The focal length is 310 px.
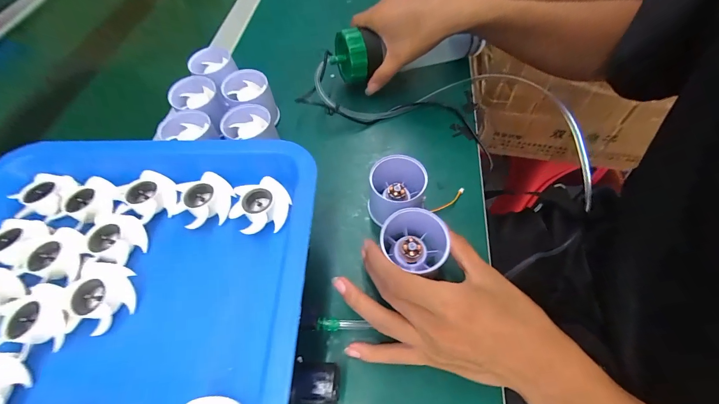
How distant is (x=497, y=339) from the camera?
0.20 meters

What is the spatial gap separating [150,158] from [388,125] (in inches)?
9.84

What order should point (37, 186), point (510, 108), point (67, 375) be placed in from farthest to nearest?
point (510, 108) > point (37, 186) > point (67, 375)

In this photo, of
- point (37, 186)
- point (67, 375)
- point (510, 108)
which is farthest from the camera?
point (510, 108)

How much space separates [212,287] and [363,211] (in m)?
0.15

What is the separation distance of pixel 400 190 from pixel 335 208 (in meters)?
0.07

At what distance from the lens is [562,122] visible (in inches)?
23.14

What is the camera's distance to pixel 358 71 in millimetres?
363

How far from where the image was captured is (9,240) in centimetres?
22.5

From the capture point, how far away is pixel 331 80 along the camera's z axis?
0.43m

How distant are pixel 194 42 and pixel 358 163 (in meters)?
1.04

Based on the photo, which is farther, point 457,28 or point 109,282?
point 457,28

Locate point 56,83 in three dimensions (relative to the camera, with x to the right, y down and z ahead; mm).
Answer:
(-672, -263, 692)

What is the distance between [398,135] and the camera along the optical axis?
1.245ft

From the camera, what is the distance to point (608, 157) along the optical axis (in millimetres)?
618

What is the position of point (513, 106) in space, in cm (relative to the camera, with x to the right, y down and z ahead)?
(28.5, -17.8, 57.8)

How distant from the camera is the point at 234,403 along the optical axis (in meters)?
0.18

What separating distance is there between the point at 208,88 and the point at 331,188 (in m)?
0.19

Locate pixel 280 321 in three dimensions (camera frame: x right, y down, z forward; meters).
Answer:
(-0.048, 0.073, 0.191)

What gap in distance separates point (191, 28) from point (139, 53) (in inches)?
7.12

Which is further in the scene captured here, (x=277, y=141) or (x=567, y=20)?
(x=567, y=20)

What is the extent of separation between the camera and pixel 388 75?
36.7 cm
